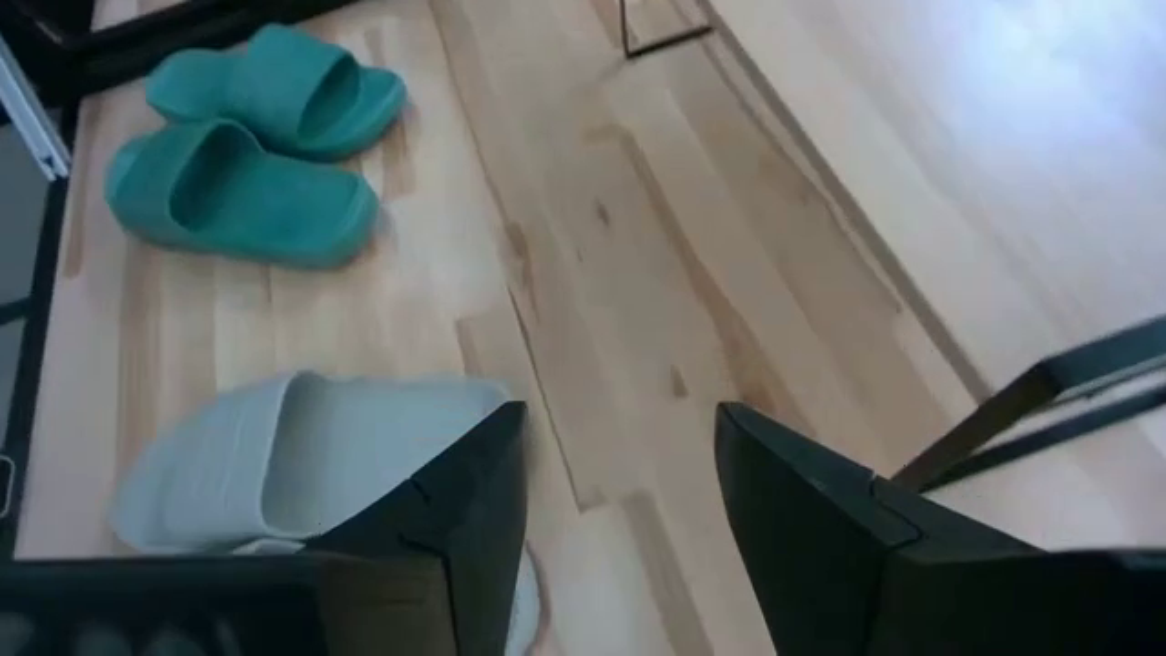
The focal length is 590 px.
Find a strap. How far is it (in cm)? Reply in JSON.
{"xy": [285, 66], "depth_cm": 49.0}
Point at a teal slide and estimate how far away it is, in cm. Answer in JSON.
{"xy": [317, 102], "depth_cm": 49.8}
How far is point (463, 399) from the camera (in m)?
0.366
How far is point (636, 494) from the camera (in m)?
0.347
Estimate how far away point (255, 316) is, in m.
0.448
